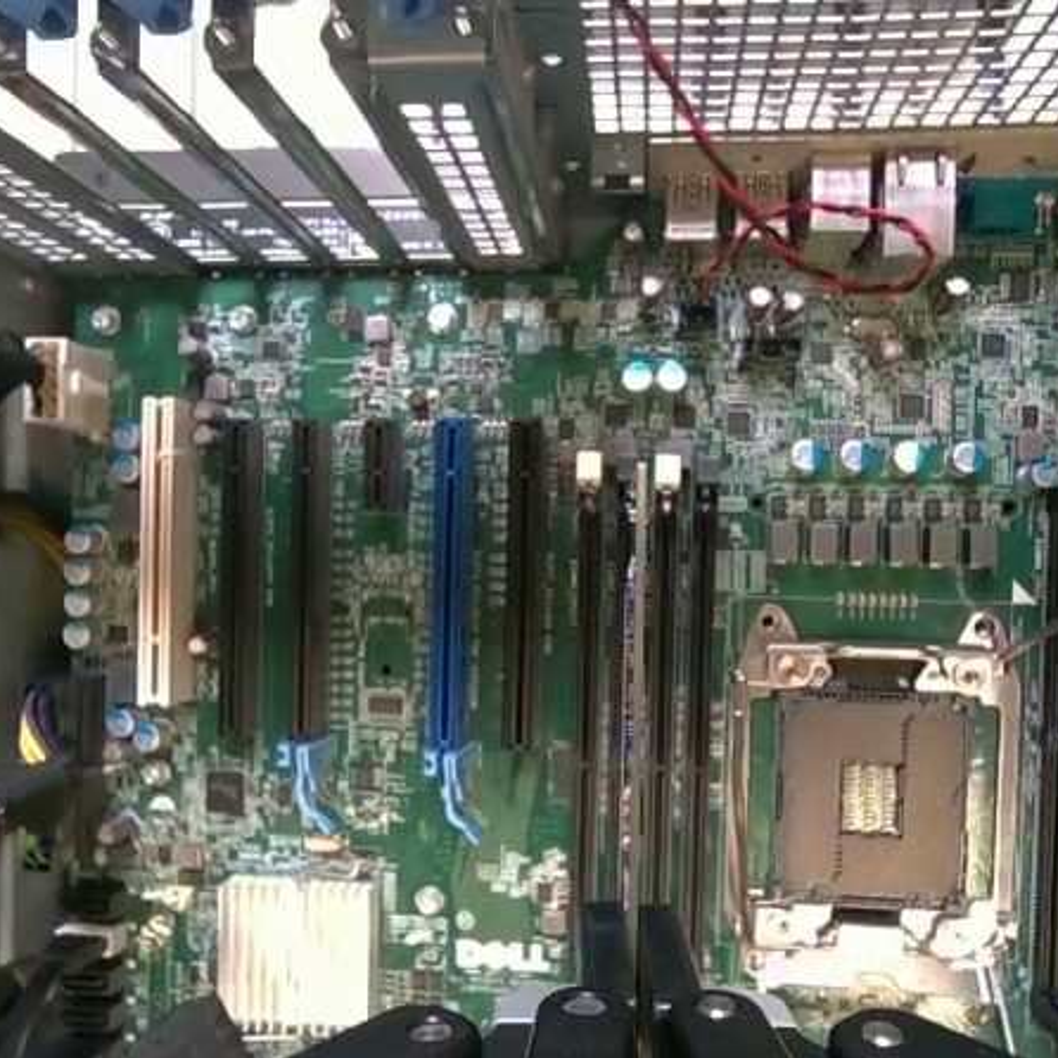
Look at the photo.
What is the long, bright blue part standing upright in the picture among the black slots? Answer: It is an expansion card slot on the motherboard.
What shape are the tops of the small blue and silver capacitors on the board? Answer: The tops of the capacitors are round.
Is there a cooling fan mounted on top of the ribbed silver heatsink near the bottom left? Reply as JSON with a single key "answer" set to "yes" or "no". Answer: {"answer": "no"}
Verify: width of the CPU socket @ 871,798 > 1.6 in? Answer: Yes.
